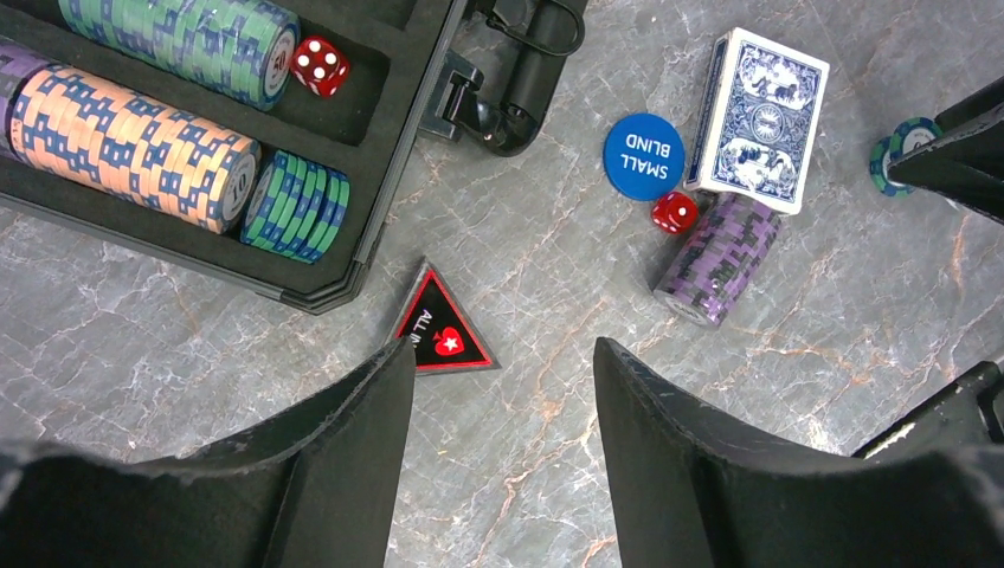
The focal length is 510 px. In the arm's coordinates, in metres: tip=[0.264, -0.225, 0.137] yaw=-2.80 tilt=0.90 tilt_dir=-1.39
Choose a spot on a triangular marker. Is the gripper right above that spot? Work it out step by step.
Triangular marker: pixel (433, 322)
Spot straight below the gripper: (460, 322)
Gap right in the image ≈ -0.014 m
Gap up in the image ≈ 0.001 m
Image right, in the arm's axes = (cos(yaw), sin(yaw)) = (cos(-2.80), sin(-2.80)) = (-0.942, -0.335)
Image up, in the arm's axes = (-sin(yaw), cos(yaw)) = (0.335, -0.942)
Move = gap right × image right + gap up × image up = -0.014 × (-0.942, -0.335) + 0.001 × (0.335, -0.942) = (0.014, 0.004) m
Target = tip + move = (0.264, -0.225) + (0.014, 0.004) = (0.278, -0.221) m
Length of the move = √(0.014² + 0.004²) = 0.015 m
Lined up (within 0.02 m)? 0.015 < 0.02, so yes
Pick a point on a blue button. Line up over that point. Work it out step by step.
Blue button: pixel (643, 153)
Spot straight below the gripper: (460, 322)
Gap right in the image ≈ 0.103 m
Gap up in the image ≈ 0.093 m
Image right, in the arm's axes = (cos(yaw), sin(yaw)) = (cos(-2.80), sin(-2.80)) = (-0.942, -0.335)
Image up, in the arm's axes = (-sin(yaw), cos(yaw)) = (0.335, -0.942)
Move = gap right × image right + gap up × image up = 0.103 × (-0.942, -0.335) + 0.093 × (0.335, -0.942) = (-0.066, -0.122) m
Target = tip + move = (0.264, -0.225) + (-0.066, -0.122) = (0.198, -0.347) m
Length of the move = √((-0.066)² + (-0.122)²) = 0.139 m
Lined up before moving (within 0.02 m)? 0.139 ≥ 0.02, so no
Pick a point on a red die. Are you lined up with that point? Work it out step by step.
Red die: pixel (322, 65)
Spot straight below the gripper: (460, 322)
Gap right in the image ≈ -0.061 m
Gap up in the image ≈ 0.110 m
Image right, in the arm's axes = (cos(yaw), sin(yaw)) = (cos(-2.80), sin(-2.80)) = (-0.942, -0.335)
Image up, in the arm's axes = (-sin(yaw), cos(yaw)) = (0.335, -0.942)
Move = gap right × image right + gap up × image up = -0.061 × (-0.942, -0.335) + 0.110 × (0.335, -0.942) = (0.094, -0.083) m
Target = tip + move = (0.264, -0.225) + (0.094, -0.083) = (0.358, -0.308) m
Length of the move = √(0.094² + (-0.083)²) = 0.125 m
Lined up (within 0.02 m)? 0.125 ≥ 0.02, so no
